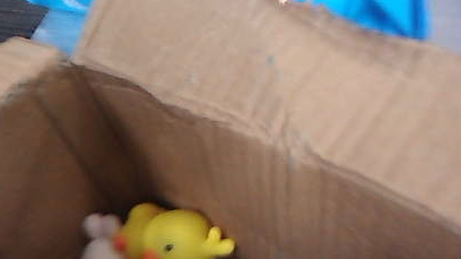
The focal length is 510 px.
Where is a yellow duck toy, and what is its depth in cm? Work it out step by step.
Location: (181, 244)
Edge pixels: (143, 242), (233, 248)
Size in pixels = √((233 − 143)² + (248 − 242)²) = 90 px
Physical size ≈ 4.6 cm
Depth = focal length × physical size / size in pixels = 510 × 4.6 / 90 = 26.1 cm
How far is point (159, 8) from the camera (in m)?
0.203
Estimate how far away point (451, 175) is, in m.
0.143
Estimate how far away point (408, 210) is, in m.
0.145
